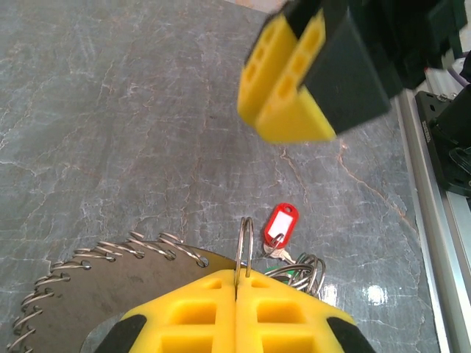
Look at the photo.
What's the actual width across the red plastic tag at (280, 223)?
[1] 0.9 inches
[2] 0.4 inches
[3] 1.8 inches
[1] 0.9 inches
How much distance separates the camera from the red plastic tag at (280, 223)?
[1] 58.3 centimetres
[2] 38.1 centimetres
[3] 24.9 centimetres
[3] 24.9 centimetres
